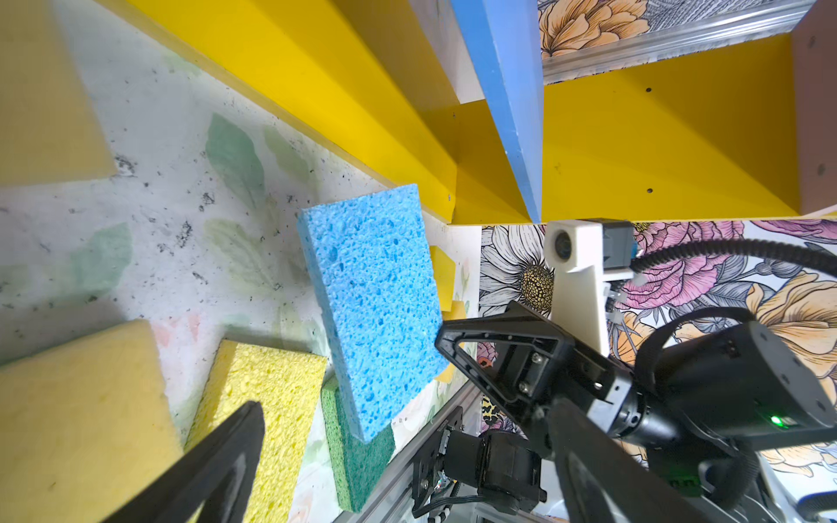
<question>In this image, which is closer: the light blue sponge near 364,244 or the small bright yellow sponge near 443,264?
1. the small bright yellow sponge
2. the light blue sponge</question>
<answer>2.</answer>
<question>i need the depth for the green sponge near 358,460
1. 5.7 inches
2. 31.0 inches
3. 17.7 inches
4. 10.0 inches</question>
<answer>4.</answer>
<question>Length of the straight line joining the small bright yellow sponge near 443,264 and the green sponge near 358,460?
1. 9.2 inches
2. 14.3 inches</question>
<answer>1.</answer>
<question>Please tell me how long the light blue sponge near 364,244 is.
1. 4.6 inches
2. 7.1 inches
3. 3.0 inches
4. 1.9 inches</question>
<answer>1.</answer>
